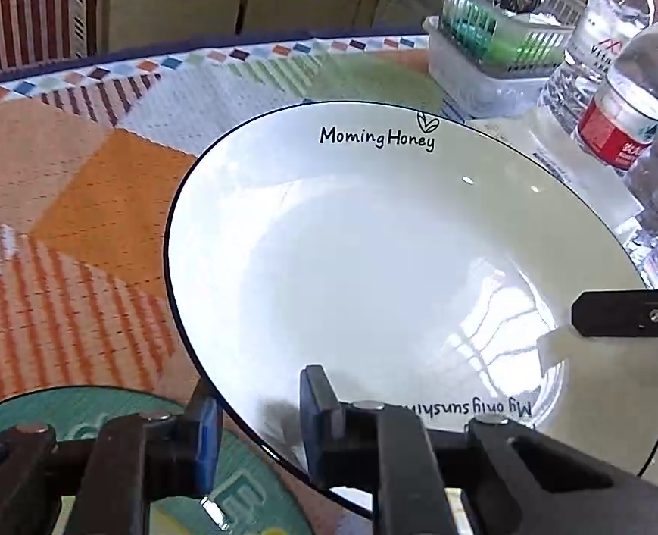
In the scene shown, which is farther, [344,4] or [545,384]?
[344,4]

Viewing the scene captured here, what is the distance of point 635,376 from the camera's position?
0.637 ft

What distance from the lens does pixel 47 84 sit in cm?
42.3

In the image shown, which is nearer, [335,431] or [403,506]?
[403,506]

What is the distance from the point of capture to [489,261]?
0.727ft

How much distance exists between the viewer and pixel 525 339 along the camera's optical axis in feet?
0.681

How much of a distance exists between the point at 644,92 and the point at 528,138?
10.8 cm

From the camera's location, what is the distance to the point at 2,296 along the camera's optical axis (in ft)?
0.975

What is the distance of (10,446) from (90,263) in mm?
270

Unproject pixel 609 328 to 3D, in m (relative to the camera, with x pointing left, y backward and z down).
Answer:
(-0.111, -0.202, 0.024)

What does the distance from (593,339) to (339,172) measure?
12.2cm

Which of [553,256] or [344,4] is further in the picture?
[344,4]

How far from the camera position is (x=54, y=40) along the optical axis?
105.1cm

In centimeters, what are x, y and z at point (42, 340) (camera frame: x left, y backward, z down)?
(16.0, -28.8, 4.2)

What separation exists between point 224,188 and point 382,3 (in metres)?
1.346

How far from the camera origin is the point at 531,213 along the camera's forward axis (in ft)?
0.752

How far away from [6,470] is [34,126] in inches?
15.50

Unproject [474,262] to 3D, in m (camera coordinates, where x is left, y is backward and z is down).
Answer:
(-0.058, -0.219, -0.002)

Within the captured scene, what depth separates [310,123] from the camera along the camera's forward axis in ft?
0.709

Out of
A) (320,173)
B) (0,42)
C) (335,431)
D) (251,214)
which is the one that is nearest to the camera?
(335,431)

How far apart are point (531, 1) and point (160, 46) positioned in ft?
1.282

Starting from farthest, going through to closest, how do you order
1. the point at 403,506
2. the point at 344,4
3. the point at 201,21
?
the point at 344,4, the point at 201,21, the point at 403,506

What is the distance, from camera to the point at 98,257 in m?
0.332
